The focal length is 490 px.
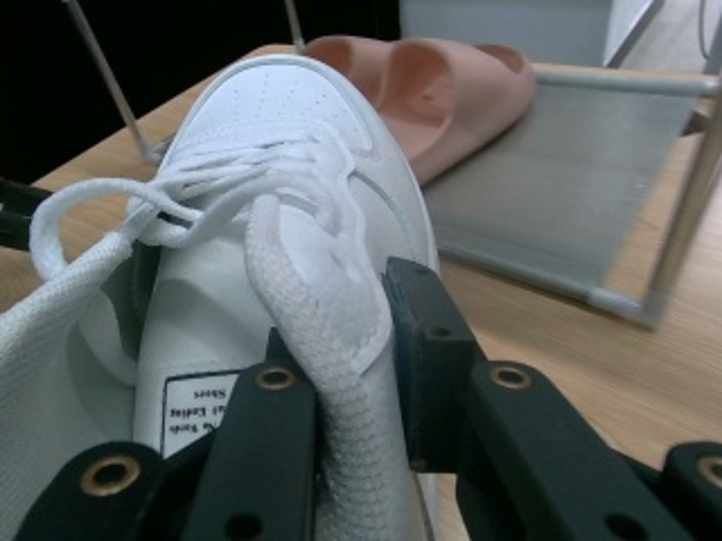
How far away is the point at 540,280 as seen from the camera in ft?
0.980

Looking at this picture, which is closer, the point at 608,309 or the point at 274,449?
the point at 274,449

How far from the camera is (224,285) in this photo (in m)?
0.106

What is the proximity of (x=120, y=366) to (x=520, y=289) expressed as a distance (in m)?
0.246

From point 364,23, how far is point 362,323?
5.924ft

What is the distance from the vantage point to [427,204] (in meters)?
0.374

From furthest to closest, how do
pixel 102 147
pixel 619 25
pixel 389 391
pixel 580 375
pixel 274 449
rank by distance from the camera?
pixel 619 25, pixel 102 147, pixel 580 375, pixel 389 391, pixel 274 449

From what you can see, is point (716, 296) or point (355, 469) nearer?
point (355, 469)

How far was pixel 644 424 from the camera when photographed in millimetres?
234

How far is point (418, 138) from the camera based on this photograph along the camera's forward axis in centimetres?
39.4

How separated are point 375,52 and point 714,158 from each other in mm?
302

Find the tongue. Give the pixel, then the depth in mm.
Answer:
(192, 321), 104 mm

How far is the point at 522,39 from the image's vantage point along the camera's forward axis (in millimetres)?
1685

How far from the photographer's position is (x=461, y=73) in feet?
1.244

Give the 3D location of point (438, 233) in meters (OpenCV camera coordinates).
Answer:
(0.053, -0.026, 0.348)

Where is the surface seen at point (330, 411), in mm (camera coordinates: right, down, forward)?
(-5, 21, 73)

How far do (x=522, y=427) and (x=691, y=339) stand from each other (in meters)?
0.248

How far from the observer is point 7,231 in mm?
313
